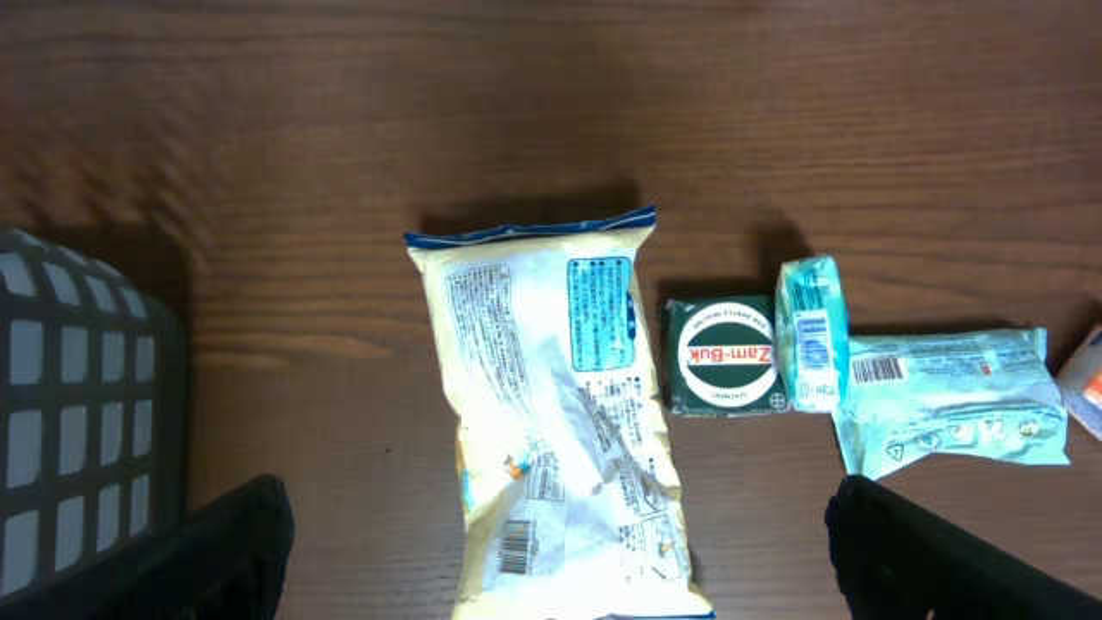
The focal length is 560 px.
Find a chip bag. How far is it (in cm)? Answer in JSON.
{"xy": [575, 553], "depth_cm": 27.0}
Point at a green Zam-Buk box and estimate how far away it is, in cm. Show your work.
Location: (720, 367)
Opposite edges: (722, 299), (728, 416)
Size in the image = sqrt((728 - 722)**2 + (416 - 299)**2) = 117 px
Real size ~ 6.2 cm
Distance = focal length * real size / size in the image = 560 * 6.2 / 117 = 29.7 cm
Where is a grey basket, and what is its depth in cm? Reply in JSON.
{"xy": [93, 364], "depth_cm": 23.4}
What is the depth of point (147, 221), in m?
0.333
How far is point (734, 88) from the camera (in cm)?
34.1
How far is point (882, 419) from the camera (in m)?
0.292
